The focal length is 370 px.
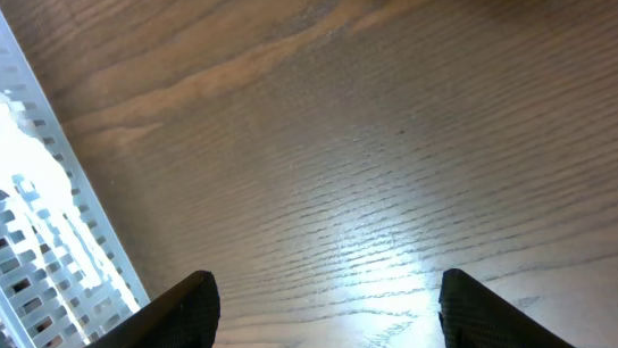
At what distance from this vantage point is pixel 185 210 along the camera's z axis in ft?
0.886

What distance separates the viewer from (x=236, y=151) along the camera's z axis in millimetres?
244

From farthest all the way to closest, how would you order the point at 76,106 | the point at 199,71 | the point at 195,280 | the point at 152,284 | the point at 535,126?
the point at 152,284 > the point at 76,106 > the point at 199,71 > the point at 535,126 > the point at 195,280

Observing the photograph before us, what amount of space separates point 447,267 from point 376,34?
0.144 meters

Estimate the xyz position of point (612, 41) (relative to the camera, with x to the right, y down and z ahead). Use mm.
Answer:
(145, -63, 167)

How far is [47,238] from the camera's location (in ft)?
0.807

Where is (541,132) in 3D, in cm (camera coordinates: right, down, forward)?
(12.2, -2.2, 18.7)

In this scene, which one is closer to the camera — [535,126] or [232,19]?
[535,126]

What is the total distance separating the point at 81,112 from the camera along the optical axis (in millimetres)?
273

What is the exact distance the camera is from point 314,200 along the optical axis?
237 millimetres

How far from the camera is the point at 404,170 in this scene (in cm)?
21.4

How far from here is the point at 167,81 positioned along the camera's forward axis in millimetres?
245

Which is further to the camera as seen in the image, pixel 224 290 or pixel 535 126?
pixel 224 290

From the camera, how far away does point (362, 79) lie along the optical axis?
0.679 ft

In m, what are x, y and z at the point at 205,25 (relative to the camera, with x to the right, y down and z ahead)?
(-0.064, -0.091, 0.226)

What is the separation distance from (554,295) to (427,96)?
13.7 centimetres

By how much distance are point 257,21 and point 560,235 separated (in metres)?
0.211

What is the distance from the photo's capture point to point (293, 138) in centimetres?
23.0

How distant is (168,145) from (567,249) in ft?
0.840

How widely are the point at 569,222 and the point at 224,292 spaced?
231mm

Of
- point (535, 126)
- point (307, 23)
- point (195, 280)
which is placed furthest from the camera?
point (307, 23)

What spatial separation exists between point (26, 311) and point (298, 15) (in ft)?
0.763

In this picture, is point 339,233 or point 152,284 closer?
point 339,233
